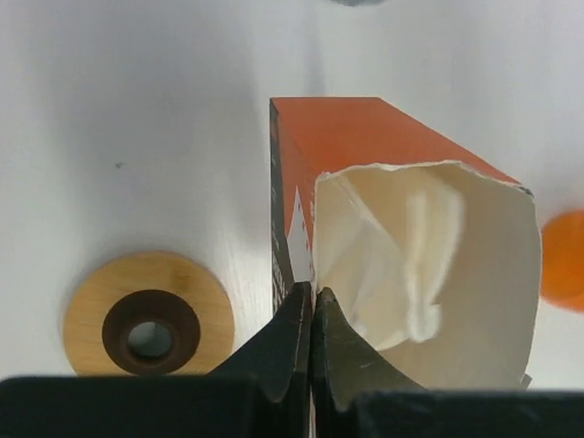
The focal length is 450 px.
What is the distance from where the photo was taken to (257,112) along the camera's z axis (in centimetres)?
32.6

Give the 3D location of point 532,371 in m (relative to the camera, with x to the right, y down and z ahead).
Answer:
(0.229, 0.145, 0.413)

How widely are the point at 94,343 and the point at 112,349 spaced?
14 millimetres

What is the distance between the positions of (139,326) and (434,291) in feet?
0.761

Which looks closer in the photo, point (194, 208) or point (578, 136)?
point (194, 208)

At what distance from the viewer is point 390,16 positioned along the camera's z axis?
1.084 ft

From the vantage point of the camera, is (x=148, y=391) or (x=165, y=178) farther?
(x=165, y=178)

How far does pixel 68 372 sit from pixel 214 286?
0.417 ft

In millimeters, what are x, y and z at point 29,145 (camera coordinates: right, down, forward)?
(-173, -48, 304)

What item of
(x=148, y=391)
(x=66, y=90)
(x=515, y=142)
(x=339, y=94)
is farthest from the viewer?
(x=515, y=142)

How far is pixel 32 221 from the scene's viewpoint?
31.3cm

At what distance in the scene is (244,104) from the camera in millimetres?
324

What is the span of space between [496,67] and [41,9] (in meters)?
0.323

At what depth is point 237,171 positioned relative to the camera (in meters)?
0.331

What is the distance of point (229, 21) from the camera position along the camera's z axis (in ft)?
1.024

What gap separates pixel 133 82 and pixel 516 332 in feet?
0.904

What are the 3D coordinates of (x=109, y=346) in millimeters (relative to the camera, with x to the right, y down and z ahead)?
(-131, 91, 323)

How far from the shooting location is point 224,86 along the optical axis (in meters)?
0.319

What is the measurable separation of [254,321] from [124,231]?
0.390 feet

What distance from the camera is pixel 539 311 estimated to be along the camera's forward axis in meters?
0.403

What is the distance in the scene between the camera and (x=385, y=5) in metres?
0.329

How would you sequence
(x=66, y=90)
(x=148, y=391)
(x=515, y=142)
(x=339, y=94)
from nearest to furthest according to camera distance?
(x=148, y=391)
(x=66, y=90)
(x=339, y=94)
(x=515, y=142)
